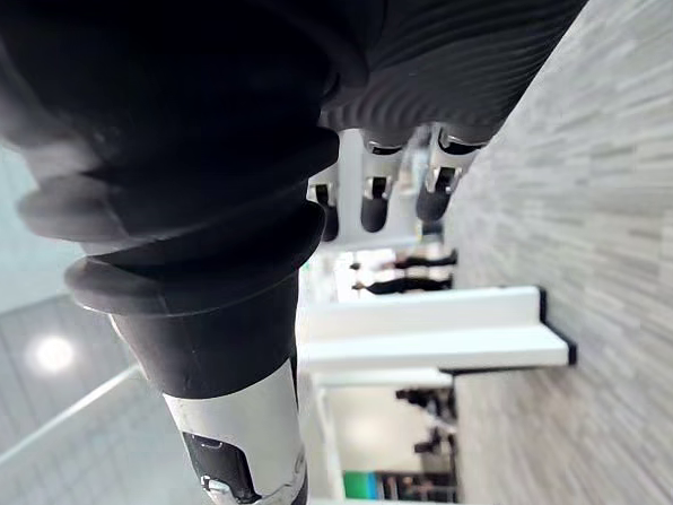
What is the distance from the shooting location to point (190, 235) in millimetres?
59

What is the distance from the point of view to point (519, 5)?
0.062m

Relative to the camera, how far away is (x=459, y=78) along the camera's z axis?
3.06 inches

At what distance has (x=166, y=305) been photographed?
6.0 centimetres

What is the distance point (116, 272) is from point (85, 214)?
1.4 cm

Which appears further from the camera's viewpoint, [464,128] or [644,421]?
[644,421]

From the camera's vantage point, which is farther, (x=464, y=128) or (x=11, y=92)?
(x=464, y=128)

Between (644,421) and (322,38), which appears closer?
(322,38)

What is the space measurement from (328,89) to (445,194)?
0.140 metres

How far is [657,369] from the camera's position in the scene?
1.111 m

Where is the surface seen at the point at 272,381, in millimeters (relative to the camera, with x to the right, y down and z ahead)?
(-18, 36, 94)

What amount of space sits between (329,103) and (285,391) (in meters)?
0.079

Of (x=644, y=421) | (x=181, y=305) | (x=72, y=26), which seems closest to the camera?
(x=72, y=26)

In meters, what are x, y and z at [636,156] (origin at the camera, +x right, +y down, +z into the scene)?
(0.982, -0.314, 1.125)

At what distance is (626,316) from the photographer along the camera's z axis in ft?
4.142

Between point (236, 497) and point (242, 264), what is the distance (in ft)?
0.469

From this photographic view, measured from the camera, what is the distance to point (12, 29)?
3.8 cm

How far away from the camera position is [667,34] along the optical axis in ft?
3.004

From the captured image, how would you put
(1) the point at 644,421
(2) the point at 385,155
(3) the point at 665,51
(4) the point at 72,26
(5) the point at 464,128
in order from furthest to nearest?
(1) the point at 644,421
(3) the point at 665,51
(2) the point at 385,155
(5) the point at 464,128
(4) the point at 72,26

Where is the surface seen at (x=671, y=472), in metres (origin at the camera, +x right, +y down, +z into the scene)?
(1.099, 0.722, 1.060)

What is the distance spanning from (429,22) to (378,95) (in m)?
0.021

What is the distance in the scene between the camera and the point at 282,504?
0.158 meters

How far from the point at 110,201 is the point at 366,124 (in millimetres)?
69
